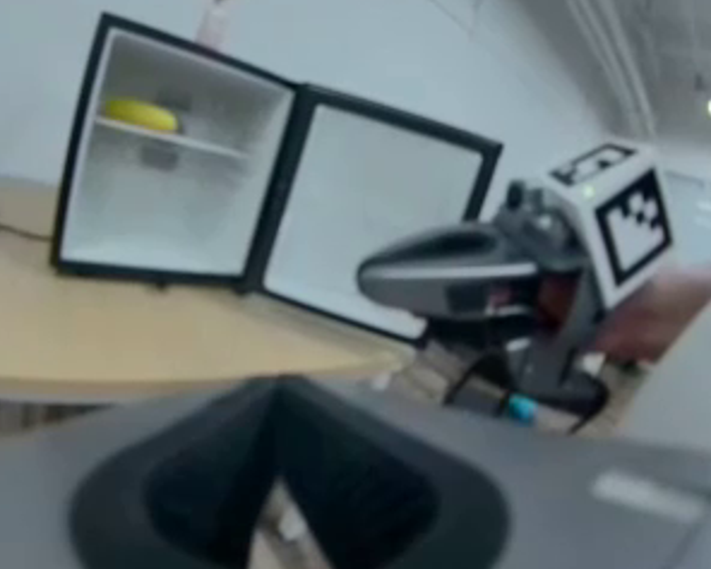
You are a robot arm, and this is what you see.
Query: Can you tell how far point (371,13) is from the camera? Measure in cm.
Result: About 148.8 centimeters.
Query: What's the camera depth reading for point (296,159)? Measure in cm.
Result: About 67.2 centimeters.
Query: So how far away from us is point (58,178) in this picture? Measure in cm.
Result: About 94.3 centimeters.
Query: Give me the range from the camera to point (500,166). Measure in cm.
Result: About 278.4 centimeters.
Query: What depth does the camera see point (383,30) at? Measure in cm.
Result: About 157.4 centimeters.
Query: Depth reading at point (32,109)? Measure in cm.
Result: About 78.5 centimeters.
Query: Is point (335,296) at less than 50 centimeters from the camera?
Result: No.
Query: How much distance lies between point (296,159) and point (371,13), point to point? Measure in cm.
Result: About 137.3 centimeters.
